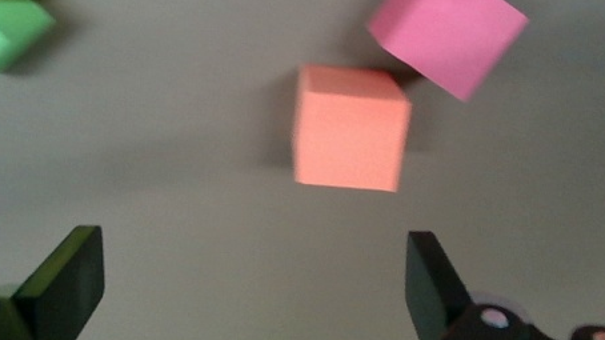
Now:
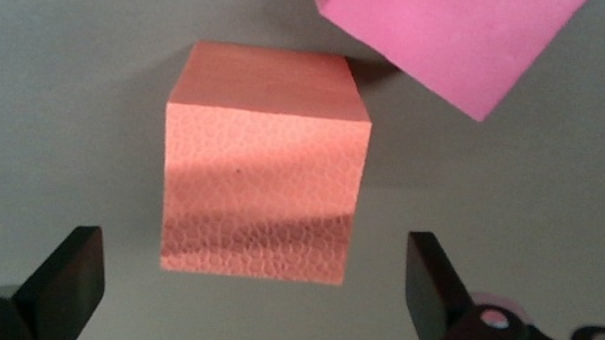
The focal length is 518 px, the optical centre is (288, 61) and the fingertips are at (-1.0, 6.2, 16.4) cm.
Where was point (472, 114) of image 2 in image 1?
[460, 97]
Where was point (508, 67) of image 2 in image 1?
[475, 73]
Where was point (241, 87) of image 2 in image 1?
[339, 86]
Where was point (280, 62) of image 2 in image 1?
[353, 73]
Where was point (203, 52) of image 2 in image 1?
[312, 68]
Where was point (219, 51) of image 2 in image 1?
[320, 68]
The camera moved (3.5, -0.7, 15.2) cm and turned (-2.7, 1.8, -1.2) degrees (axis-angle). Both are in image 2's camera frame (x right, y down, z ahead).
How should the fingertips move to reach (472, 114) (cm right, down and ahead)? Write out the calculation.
Match in image 1: (460, 97)
Lens distortion: small
Without the rotation = (460, 97) rotated by (2.7, -1.8, 1.2) degrees = (441, 76)
Parallax in y = 76 − 114 = -38 px
Pixels from centre = 76 − 61 = 15 px
Depth = (focal length × move down − pixels from centre × move ahead) ÷ parallax = (518 × (-0.7) − 15 × 15.2) ÷ (-38) = (-362.6 − 228) ÷ (-38) = -590.6 ÷ (-38) = 15.5 cm
Right of the camera = (x − centre x) × depth ÷ focal length = (472 − 288) × 15.5 ÷ 518 = 5.5 cm
Down from the camera = (y − centre y) × depth ÷ focal length = (114 − 61) × 15.5 ÷ 518 = 1.6 cm
From the fingertips = (right, down, depth) − fingertips = (5.5, 1.6, 15.5) − (-1.0, 6.2, 16.4) = (6.5, -4.6, -0.9) cm
If I closed now, would that point be between the fingertips? no
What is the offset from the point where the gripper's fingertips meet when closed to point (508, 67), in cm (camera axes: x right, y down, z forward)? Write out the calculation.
Match in image 1: (475, 73)
Lens distortion: small
Without the rotation = (475, 73) rotated by (2.7, -1.8, 1.2) degrees = (457, 52)
Parallax in x = 457 − 508 = -51 px
Pixels from centre = 457 − 288 = 169 px
Depth = (focal length × move right − pixels from centre × move ahead) ÷ parallax = (518 × 3.5 − 169 × 15.2) ÷ (-51) = (1813 − 2568.8) ÷ (-51) = -755.8 ÷ (-51) = 14.8 cm
Right of the camera = (x − centre x) × depth ÷ focal length = (508 − 288) × 14.8 ÷ 518 = 6.3 cm
Down from the camera = (y − centre y) × depth ÷ focal length = (67 − 61) × 14.8 ÷ 518 = 0.2 cm
From the fingertips = (right, down, depth) − fingertips = (6.3, 0.2, 14.8) − (-1.0, 6.2, 16.4) = (7.3, -6.0, -1.6) cm
If I closed now, would that point be between the fingertips? no
